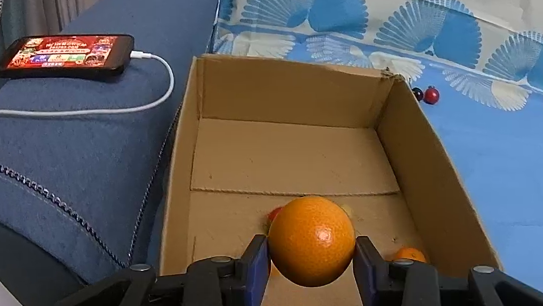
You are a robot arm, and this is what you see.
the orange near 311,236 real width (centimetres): 3.3
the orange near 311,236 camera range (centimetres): 13.2
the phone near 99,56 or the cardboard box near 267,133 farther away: cardboard box
